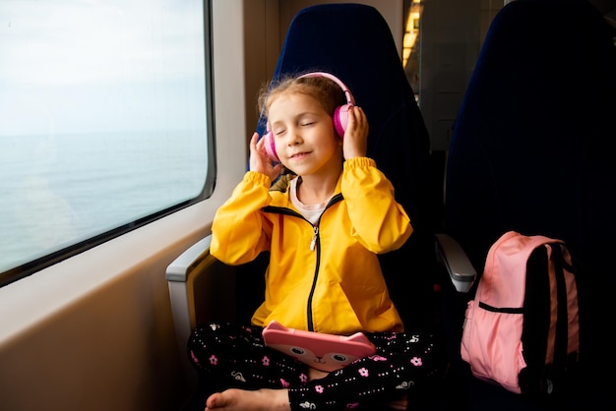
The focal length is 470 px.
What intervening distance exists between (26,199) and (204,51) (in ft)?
3.44

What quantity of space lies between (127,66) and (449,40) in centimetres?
149

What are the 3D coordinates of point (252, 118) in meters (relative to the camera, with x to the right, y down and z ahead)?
(-0.23, -0.36, 1.95)

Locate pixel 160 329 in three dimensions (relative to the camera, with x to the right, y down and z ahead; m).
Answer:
(-0.41, 0.35, 1.30)

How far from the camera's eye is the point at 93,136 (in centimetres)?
133

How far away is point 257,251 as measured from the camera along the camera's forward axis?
134 cm

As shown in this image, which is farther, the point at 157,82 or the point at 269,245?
the point at 157,82

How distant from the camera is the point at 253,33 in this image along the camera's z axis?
1.90 meters

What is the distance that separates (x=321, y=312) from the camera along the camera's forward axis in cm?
117

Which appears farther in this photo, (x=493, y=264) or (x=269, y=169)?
(x=269, y=169)

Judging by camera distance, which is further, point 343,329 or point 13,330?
point 343,329

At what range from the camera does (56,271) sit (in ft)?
3.49

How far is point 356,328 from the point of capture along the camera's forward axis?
1177 millimetres

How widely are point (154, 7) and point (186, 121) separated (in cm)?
45

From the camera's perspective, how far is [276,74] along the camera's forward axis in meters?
1.48

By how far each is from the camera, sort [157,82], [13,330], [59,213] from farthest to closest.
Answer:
[157,82]
[59,213]
[13,330]

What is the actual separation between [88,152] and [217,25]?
2.74 ft

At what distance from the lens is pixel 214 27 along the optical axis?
186 centimetres

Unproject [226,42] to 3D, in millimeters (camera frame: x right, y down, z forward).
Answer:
(-322, -646, 1856)

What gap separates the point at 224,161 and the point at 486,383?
1298mm

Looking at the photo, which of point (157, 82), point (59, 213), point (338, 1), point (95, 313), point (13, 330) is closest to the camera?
point (13, 330)

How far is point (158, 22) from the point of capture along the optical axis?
1.64 metres

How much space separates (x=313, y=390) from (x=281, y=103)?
72cm
